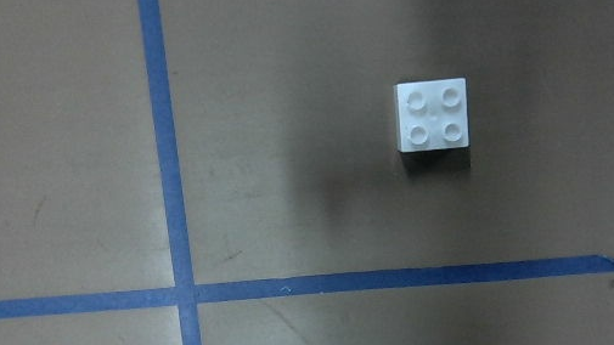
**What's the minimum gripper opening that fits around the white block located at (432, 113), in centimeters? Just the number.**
3.2

